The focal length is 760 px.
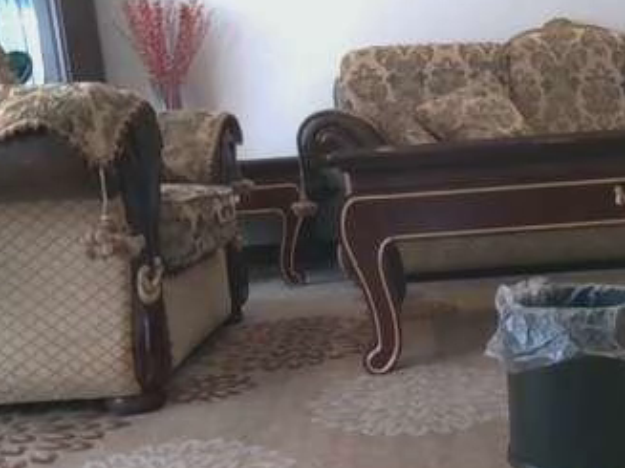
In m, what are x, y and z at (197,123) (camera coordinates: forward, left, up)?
(2.331, 0.332, 0.321)

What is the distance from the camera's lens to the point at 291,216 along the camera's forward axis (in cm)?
293.8

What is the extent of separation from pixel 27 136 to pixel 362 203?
66.7 cm

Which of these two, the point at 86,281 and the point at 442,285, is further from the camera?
the point at 442,285

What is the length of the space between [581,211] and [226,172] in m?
1.111

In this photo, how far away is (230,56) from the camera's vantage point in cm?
371.8

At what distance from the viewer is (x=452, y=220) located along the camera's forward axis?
1.648m

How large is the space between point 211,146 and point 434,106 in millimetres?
1232

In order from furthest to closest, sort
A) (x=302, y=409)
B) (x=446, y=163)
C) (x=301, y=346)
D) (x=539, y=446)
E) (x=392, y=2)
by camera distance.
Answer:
1. (x=392, y=2)
2. (x=301, y=346)
3. (x=446, y=163)
4. (x=302, y=409)
5. (x=539, y=446)

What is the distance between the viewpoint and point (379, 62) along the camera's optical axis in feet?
11.039

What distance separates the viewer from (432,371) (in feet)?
5.505

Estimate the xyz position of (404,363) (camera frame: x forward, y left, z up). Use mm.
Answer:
(1756, -218, -308)

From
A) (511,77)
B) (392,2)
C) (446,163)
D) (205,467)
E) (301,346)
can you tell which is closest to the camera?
(205,467)

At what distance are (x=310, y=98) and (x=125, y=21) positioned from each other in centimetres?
93.0

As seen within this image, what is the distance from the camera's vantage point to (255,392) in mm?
1652

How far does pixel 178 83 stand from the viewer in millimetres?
3618

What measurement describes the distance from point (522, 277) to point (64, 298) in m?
1.690

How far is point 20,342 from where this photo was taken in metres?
1.554

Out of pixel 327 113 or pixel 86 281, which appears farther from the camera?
pixel 327 113

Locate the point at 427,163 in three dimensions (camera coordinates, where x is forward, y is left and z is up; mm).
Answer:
(1626, -248, 149)

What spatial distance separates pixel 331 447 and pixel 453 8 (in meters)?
2.774

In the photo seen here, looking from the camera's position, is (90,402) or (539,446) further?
(90,402)

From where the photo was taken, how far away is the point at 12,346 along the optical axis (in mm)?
1556
